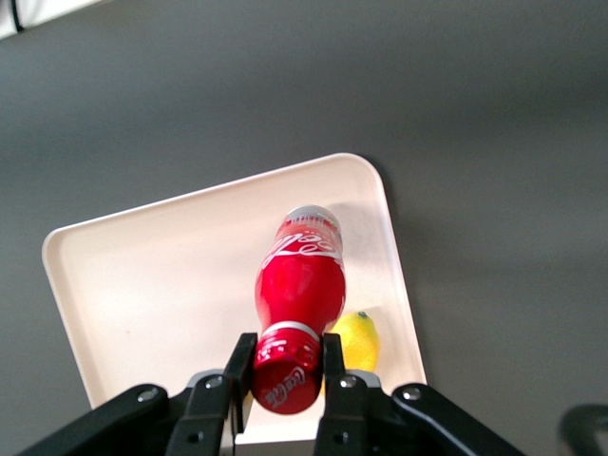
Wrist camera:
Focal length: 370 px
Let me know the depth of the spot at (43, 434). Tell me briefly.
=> Looks like 44 centimeters.
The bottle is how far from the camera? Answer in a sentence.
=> The bottle sits about 16 centimeters away.
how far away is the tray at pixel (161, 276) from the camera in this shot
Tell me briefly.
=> 37 centimeters from the camera.
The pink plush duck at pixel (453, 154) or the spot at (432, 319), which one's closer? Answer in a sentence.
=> This image doesn't seem to have a pink plush duck in it.
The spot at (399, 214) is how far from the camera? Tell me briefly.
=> Close to 31 centimeters.
